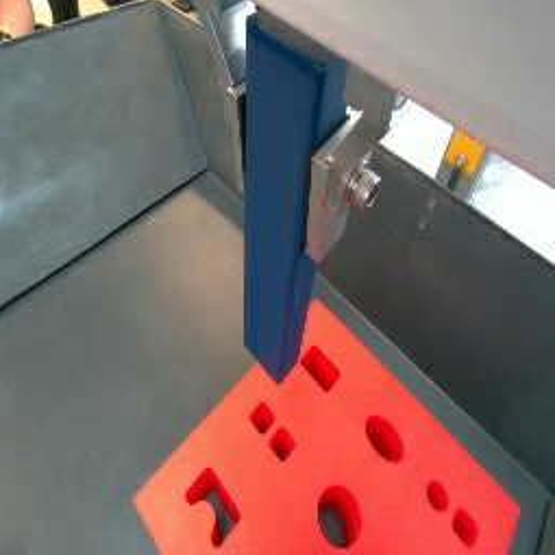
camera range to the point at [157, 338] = 15.4 in
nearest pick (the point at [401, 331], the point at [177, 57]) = the point at [401, 331]
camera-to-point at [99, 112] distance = 18.0 in
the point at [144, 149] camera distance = 19.3 in
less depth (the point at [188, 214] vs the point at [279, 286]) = the point at [279, 286]
